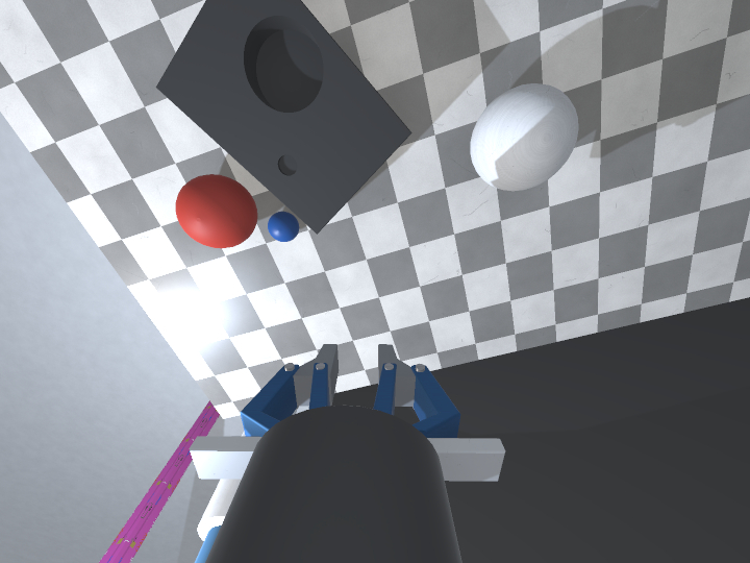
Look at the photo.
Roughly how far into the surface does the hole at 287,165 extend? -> 0.3 centimetres
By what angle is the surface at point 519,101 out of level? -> 51 degrees
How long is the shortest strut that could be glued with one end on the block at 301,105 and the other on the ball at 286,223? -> 1.8 centimetres
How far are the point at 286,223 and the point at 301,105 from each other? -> 8.6 centimetres
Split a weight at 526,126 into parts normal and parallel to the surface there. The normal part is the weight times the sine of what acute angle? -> 66 degrees
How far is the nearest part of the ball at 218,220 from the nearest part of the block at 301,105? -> 2.4 centimetres
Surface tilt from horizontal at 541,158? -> 21 degrees
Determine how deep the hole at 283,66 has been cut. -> 1.8 centimetres
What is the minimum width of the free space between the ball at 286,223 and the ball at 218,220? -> 0.8 centimetres
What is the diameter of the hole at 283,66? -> 4.5 centimetres
